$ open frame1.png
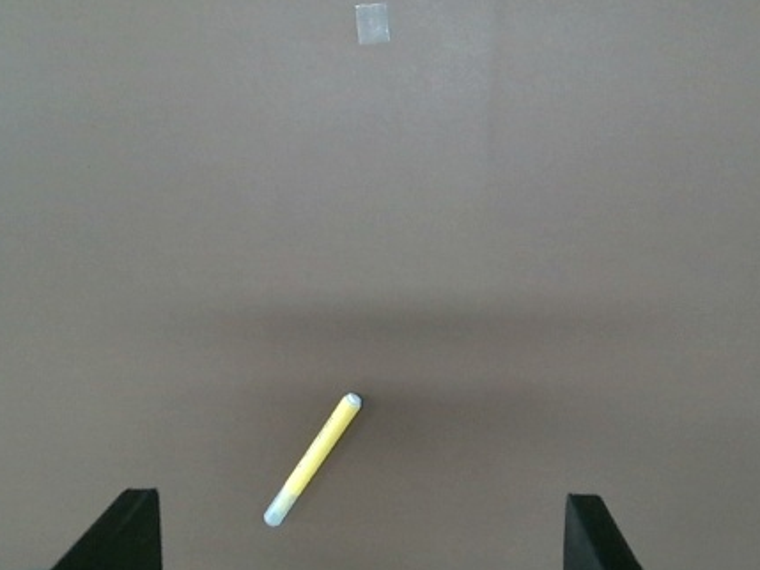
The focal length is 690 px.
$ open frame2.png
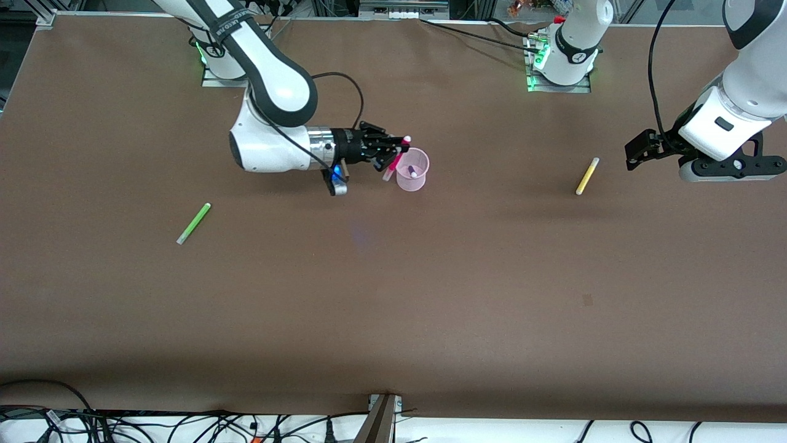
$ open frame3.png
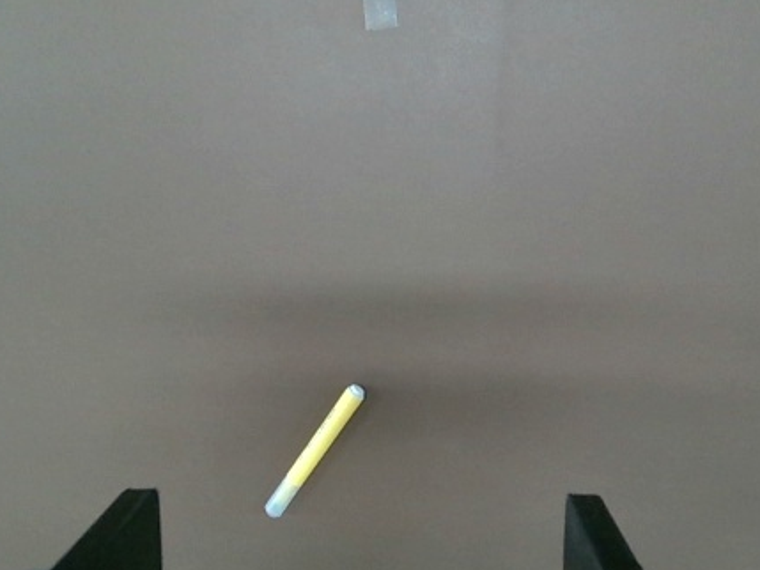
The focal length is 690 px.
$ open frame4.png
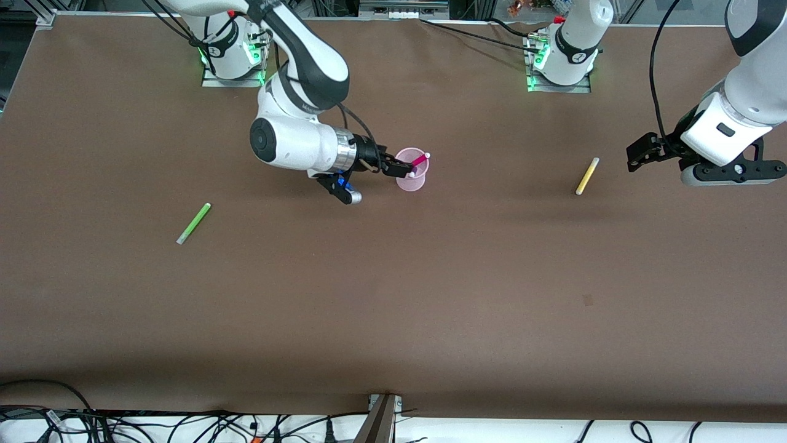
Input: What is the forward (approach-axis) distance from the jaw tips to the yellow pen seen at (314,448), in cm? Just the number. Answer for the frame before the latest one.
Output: 38.0
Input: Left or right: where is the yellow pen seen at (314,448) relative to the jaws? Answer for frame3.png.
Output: left
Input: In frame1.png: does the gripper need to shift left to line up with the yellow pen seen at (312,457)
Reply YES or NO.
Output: YES
